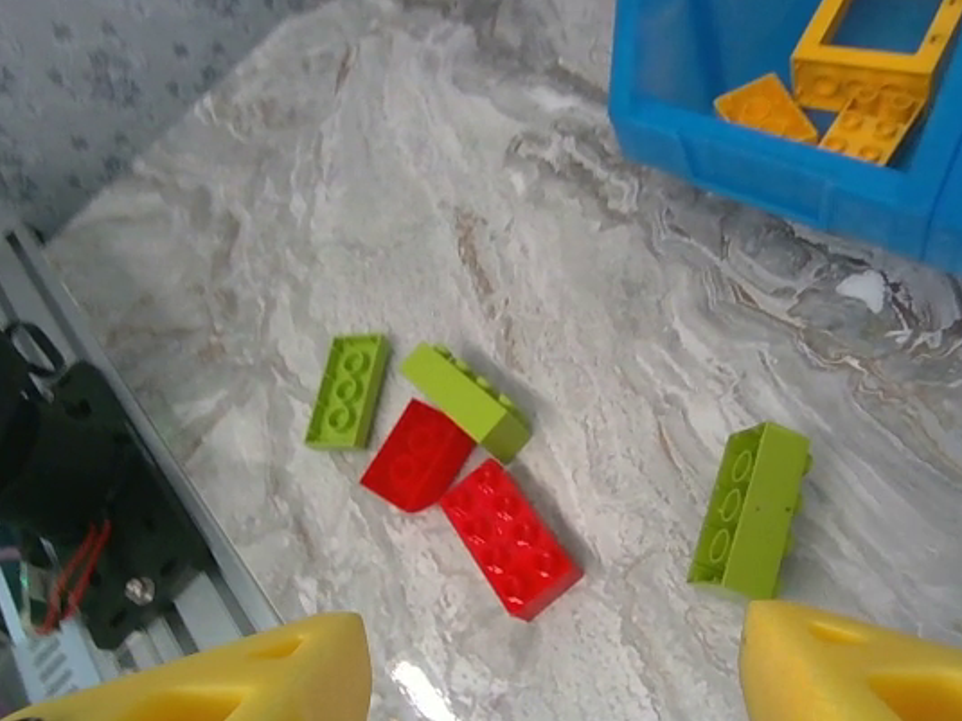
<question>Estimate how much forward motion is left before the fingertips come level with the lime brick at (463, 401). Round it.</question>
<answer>21cm</answer>
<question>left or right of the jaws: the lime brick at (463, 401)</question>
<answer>left</answer>
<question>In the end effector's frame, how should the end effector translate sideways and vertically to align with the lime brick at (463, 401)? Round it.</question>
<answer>4cm left and 7cm down</answer>
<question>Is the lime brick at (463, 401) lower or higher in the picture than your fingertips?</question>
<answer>higher</answer>
